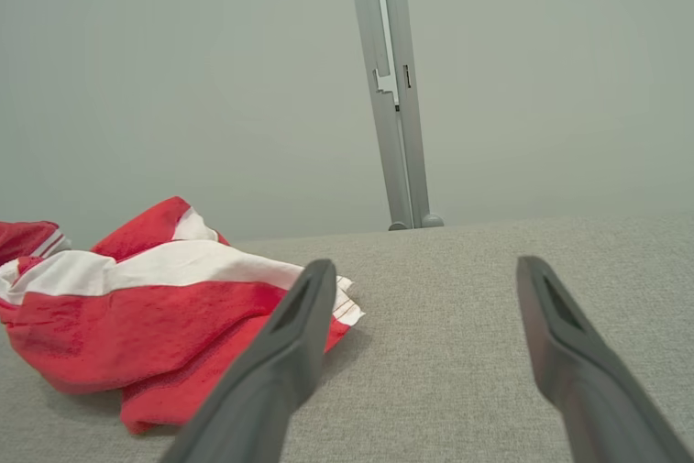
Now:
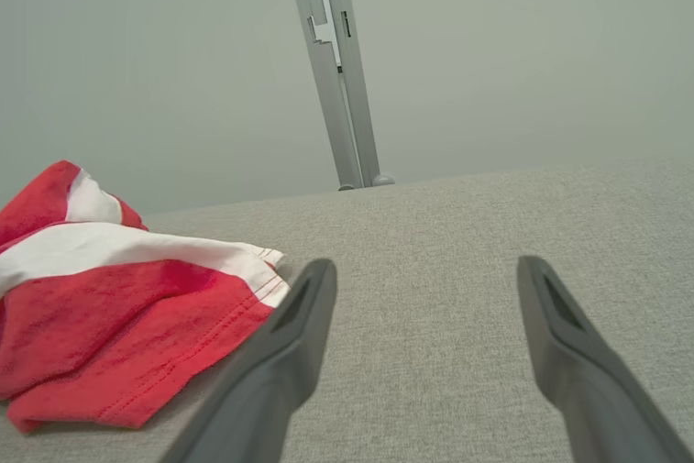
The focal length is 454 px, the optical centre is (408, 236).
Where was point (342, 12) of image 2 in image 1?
[404, 65]
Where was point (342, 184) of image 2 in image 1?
[394, 222]
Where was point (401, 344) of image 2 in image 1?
[467, 377]
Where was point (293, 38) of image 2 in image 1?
[357, 86]
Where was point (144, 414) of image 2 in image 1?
hidden
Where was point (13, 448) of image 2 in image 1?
[125, 448]
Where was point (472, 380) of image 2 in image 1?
[534, 413]
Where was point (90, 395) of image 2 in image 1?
[197, 405]
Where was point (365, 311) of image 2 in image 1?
[432, 344]
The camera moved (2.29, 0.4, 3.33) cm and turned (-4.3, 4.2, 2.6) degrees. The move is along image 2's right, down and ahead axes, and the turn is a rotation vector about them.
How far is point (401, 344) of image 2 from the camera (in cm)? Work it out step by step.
Match in image 1: (467, 377)
Lens distortion: small
With the camera's turn undone = (467, 377) rotated by (4.3, -4.2, -2.6) degrees = (438, 338)
Disparity in x = 438 - 401 = 37 px
Pixels from centre = 438 - 408 = 30 px
Depth = (focal length * move right - pixels from centre * move ahead) / disparity = (454 * 2.29 - 30 * 3.33) / 37 = (1039.66 - 99.9) / 37 = 939.76 / 37 = 25.4 cm
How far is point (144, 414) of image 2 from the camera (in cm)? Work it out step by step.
Match in image 1: hidden, so can't triangulate
Estimated depth ~ 22.1 cm
